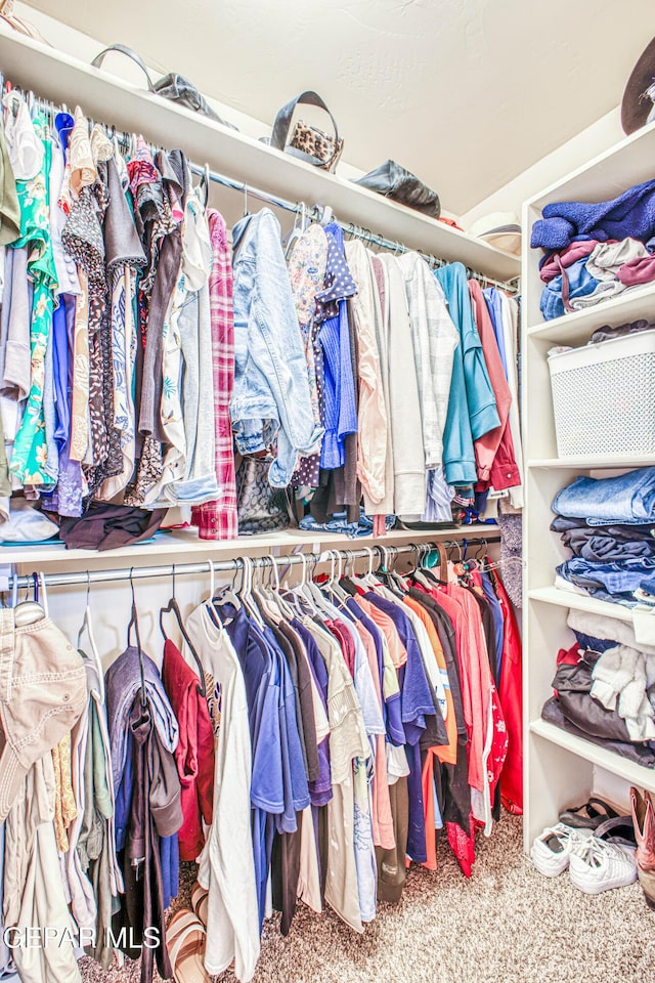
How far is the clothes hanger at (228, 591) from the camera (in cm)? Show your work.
Edge pixels: (241, 557), (236, 613)
True size across the line of sight ≈ 16.8 cm
Size in pixels = sqrt((241 - 236)^2 + (613 - 557)^2) = 56 px
Focal length ≈ 450 px
Depth = focal length * true size / size in pixels = 450 * 16.8 / 56 = 135.0 cm
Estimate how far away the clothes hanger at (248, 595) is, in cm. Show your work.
Edge pixels: (245, 556), (261, 629)
True size across the line of sight ≈ 21.3 cm
Size in pixels = sqrt((261 - 245)^2 + (629 - 556)^2) = 75 px
Depth = focal length * true size / size in pixels = 450 * 21.3 / 75 = 127.8 cm
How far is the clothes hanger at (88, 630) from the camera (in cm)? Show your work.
Edge pixels: (86, 573), (102, 704)
True size across the line of sight ≈ 30.5 cm
Size in pixels = sqrt((102 - 86)^2 + (704 - 573)^2) = 132 px
Depth = focal length * true size / size in pixels = 450 * 30.5 / 132 = 104.0 cm
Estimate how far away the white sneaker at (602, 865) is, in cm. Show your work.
Edge pixels: (568, 868), (636, 868)
True size across the line of sight ≈ 20.2 cm
Size in pixels = 636 - 568 = 68 px
Depth = focal length * true size / size in pixels = 450 * 20.2 / 68 = 133.7 cm
